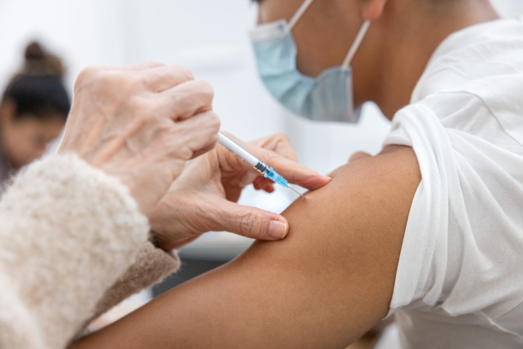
Does the syringe at pixel x=252, y=161 measure less than 0.02 m from side to side?
(A) No (B) Yes
Answer: (B) Yes
What's the depth to the syringe at pixel x=252, y=161?
(A) 0.441 m (B) 0.261 m
Answer: (A) 0.441 m
Taking depth into account, what's the distance between the mask ear loop at pixel x=355, y=45 and the syringe at pixel x=252, y=161?
(A) 0.234 m (B) 0.167 m
Answer: (A) 0.234 m
